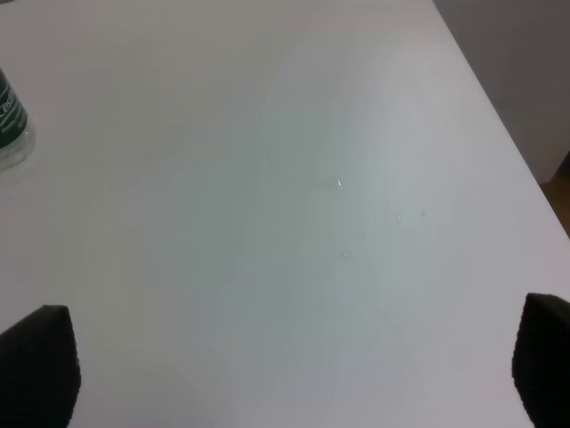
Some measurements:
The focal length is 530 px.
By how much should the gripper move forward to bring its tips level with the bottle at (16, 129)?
~34.5 cm
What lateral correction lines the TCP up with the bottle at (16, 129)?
left: 22.4 cm
